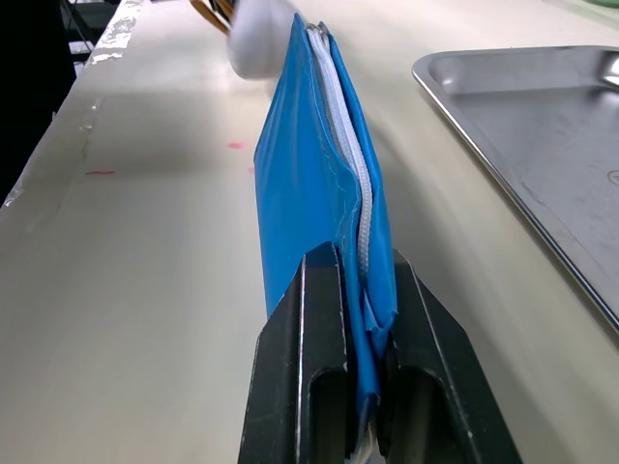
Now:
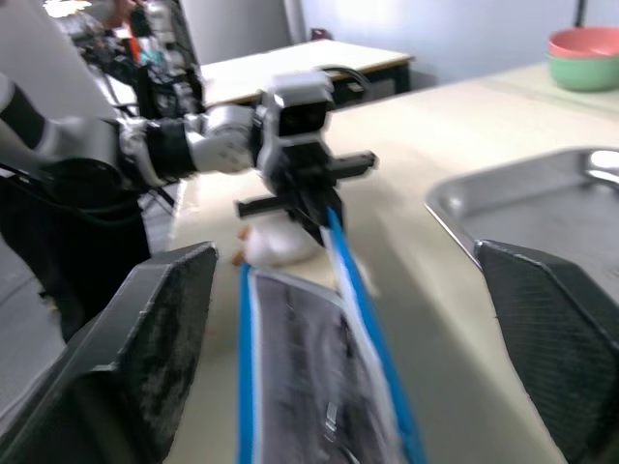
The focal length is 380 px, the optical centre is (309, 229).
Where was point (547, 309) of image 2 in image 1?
on the gripper
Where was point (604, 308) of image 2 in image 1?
on the gripper
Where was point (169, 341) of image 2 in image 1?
on the gripper
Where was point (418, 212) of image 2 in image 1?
[400, 86]
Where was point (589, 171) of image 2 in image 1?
[606, 77]
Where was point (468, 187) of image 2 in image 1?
[465, 63]
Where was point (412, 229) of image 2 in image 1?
[390, 102]
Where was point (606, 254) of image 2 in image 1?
[608, 161]
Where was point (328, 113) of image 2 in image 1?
out of view
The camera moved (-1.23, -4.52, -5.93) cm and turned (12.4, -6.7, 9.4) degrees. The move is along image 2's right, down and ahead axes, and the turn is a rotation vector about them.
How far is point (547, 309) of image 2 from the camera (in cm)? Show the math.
Same point in image 1: it moves with the camera, so can't triangulate
Estimated depth ≈ 7.0 cm
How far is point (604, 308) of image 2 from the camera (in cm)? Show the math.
Same point in image 1: it moves with the camera, so can't triangulate
Estimated depth ≈ 6.2 cm
